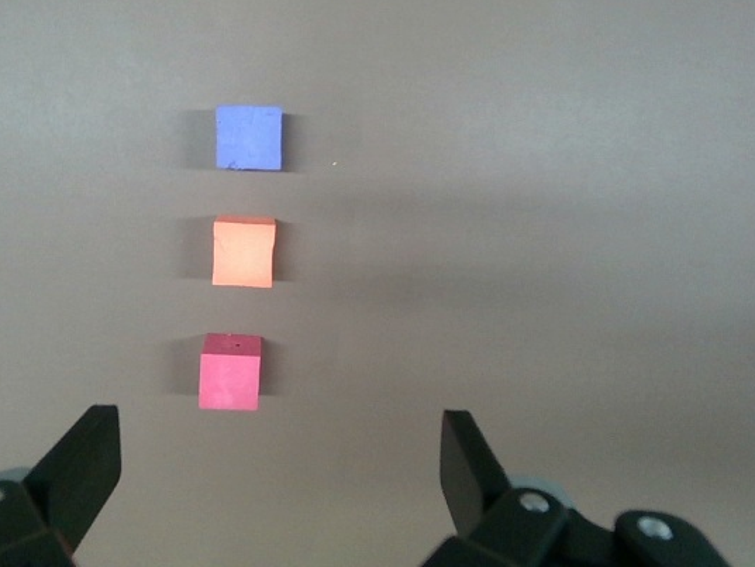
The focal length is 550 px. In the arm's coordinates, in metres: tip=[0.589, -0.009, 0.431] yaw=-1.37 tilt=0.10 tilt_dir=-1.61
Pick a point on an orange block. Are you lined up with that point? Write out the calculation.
Orange block: pixel (244, 239)
Going straight down, the gripper lands at: (267, 256)
Gap right in the picture ≈ -0.022 m
Gap up in the picture ≈ 0.018 m
Picture right, in the arm's axes = (cos(yaw), sin(yaw)) = (cos(-1.37), sin(-1.37)) = (0.199, -0.980)
Picture up, in the arm's axes = (-sin(yaw), cos(yaw)) = (0.980, 0.199)
Move = gap right × picture right + gap up × picture up = -0.022 × (0.199, -0.980) + 0.018 × (0.980, 0.199) = (0.013, 0.025) m
New position = tip + move = (0.589, -0.009) + (0.013, 0.025) = (0.602, 0.016) m
Distance to move = √(0.013² + 0.025²) = 0.028 m
Lined up (within 0.02 m)? 0.028 ≥ 0.02, so no
